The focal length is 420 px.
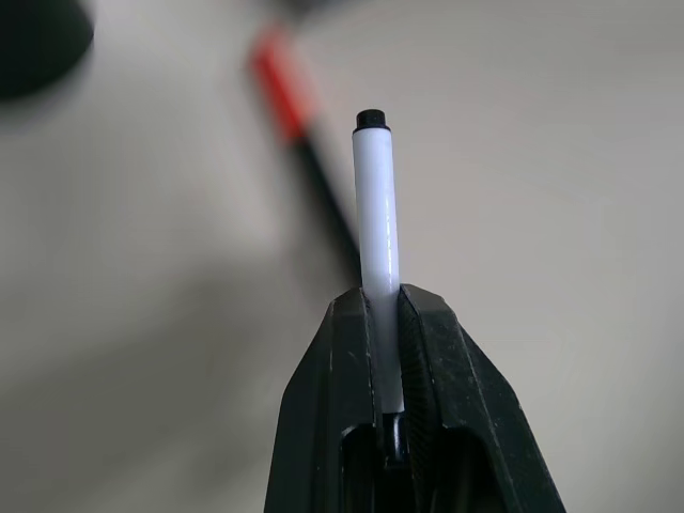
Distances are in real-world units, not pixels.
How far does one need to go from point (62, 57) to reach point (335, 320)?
0.424 ft

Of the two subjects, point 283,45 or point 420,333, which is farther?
point 283,45

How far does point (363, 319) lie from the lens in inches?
3.11

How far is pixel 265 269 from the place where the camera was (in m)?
0.131

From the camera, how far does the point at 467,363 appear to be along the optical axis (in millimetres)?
68

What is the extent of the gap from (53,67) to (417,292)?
5.37 inches

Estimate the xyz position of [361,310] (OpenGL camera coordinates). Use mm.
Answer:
(4, -10, -82)

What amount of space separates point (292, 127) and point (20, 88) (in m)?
0.088

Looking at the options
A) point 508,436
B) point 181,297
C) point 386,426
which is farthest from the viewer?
point 181,297

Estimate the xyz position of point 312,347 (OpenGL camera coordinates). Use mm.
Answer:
(-5, -16, -77)

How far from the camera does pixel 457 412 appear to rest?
6.0cm

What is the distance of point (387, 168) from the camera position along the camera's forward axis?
3.72 inches

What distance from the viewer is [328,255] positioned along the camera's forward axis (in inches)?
5.25

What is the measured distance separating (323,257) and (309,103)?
0.174ft

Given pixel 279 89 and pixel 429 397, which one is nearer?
pixel 429 397

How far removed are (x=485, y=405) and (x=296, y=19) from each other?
139 mm

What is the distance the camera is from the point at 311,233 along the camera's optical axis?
135 millimetres

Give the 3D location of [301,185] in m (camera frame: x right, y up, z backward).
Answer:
(-0.013, 0.024, -0.137)

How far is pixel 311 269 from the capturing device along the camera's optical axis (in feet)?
0.433

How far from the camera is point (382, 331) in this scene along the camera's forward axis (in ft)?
0.300

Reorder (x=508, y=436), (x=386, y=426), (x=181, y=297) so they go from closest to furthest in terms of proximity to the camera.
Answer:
(x=508, y=436) < (x=386, y=426) < (x=181, y=297)

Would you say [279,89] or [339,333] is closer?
[339,333]
